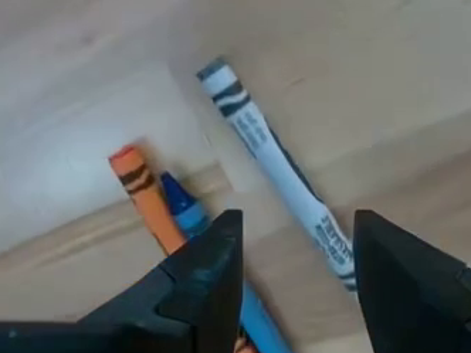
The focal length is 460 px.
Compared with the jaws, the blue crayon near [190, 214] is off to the left.
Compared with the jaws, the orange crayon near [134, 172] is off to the left.
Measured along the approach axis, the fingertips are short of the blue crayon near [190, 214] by 0.02 meters.
